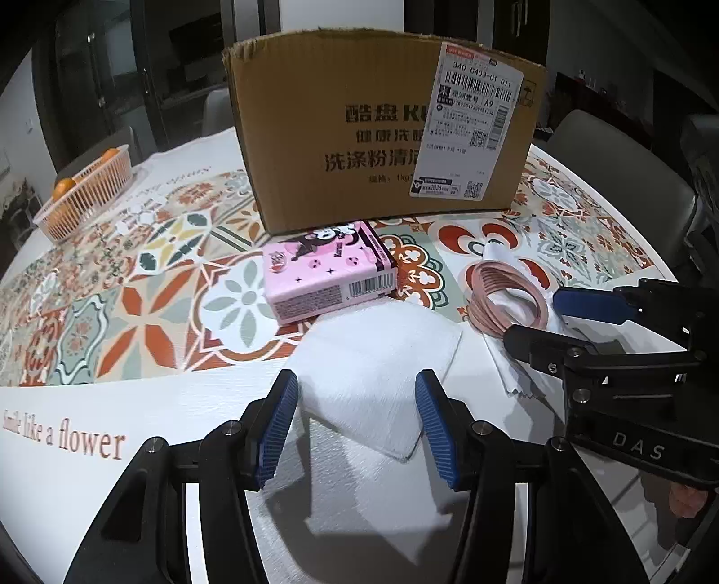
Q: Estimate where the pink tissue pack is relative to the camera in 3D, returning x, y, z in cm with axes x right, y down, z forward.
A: (-1.5, -1.8, 14.1)
